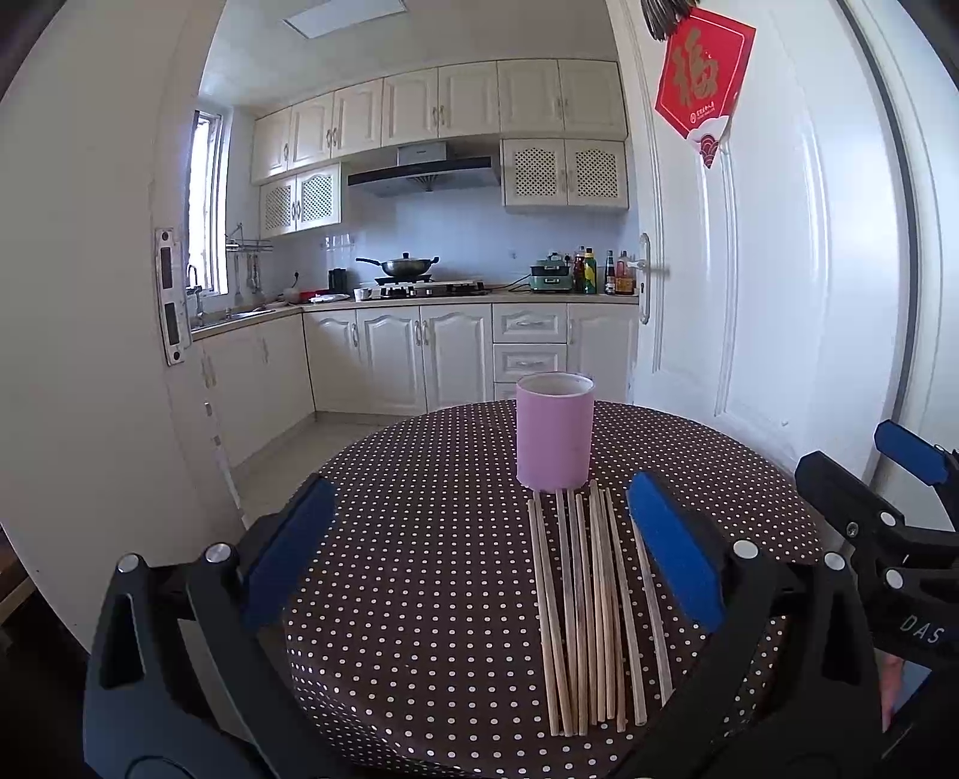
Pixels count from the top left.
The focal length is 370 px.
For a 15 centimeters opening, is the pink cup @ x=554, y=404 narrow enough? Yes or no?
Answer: yes
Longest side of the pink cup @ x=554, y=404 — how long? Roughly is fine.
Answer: 11 centimeters end to end.
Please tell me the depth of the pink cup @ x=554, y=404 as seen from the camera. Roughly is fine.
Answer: Depth: 32 centimeters.
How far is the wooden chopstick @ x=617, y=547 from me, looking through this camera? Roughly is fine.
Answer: About 24 centimeters from the camera.
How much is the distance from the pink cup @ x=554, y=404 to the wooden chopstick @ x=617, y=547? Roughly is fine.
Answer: It comes to 13 centimeters.
